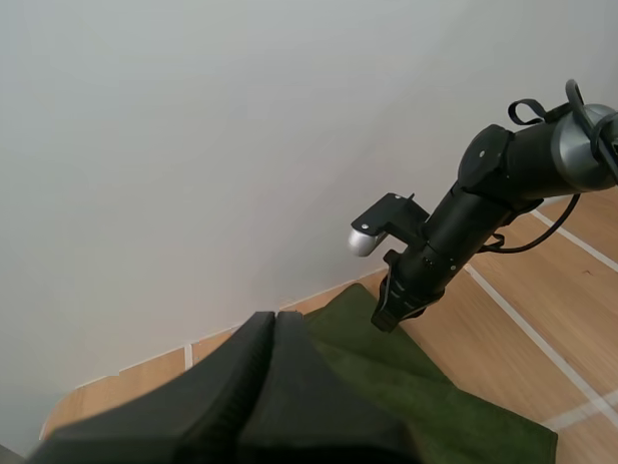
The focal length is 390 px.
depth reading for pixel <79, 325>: 54.0cm
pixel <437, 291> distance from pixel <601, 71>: 43.3cm
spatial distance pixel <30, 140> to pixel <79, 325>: 26.9cm
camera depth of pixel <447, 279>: 38.4cm
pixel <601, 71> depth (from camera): 53.8cm
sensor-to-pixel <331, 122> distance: 46.9cm
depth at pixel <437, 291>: 39.3cm
